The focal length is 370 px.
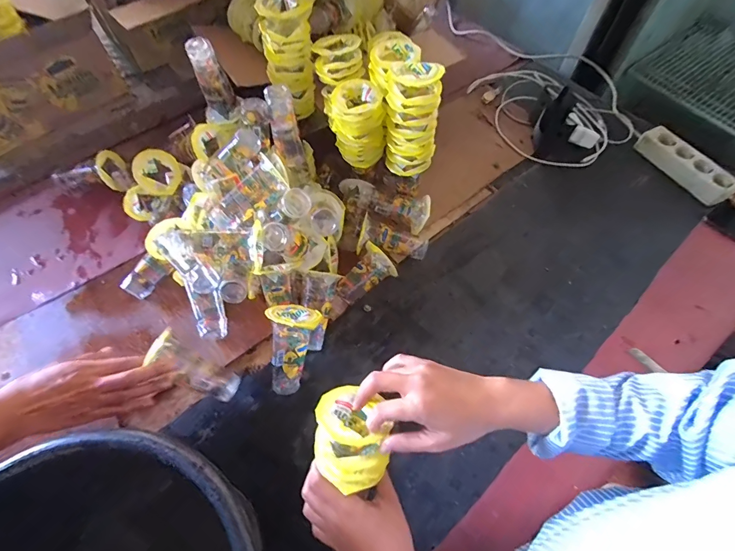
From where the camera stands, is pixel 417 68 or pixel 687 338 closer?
pixel 417 68

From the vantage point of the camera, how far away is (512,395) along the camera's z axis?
33.1 cm

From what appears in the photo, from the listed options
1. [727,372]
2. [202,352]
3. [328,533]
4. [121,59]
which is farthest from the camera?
[121,59]

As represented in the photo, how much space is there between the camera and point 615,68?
1.133 meters

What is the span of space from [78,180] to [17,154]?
14.5 centimetres

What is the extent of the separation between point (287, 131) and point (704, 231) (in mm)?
812

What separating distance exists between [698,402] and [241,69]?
88.2cm

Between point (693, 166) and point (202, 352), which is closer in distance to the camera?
point (202, 352)

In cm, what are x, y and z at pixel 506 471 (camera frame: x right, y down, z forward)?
(19.6, 27.6, 51.7)

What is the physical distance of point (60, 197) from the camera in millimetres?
729

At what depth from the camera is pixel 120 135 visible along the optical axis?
0.801 meters

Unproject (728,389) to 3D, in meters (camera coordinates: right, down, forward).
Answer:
(0.284, 0.089, 0.288)

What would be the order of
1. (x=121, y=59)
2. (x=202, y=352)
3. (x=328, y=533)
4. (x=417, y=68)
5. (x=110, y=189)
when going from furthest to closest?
(x=121, y=59), (x=110, y=189), (x=202, y=352), (x=417, y=68), (x=328, y=533)

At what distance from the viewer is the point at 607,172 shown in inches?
31.14

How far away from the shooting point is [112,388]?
439 mm

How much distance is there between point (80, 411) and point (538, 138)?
3.046ft

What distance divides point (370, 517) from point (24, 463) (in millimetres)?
303

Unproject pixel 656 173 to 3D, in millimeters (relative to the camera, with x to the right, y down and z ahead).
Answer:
(619, -217, 784)

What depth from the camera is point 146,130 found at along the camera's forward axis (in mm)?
819

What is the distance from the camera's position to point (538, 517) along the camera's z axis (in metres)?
0.482

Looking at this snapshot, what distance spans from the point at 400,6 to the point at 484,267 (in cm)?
63.6

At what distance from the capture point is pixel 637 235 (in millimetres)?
732

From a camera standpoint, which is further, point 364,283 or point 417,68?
point 364,283
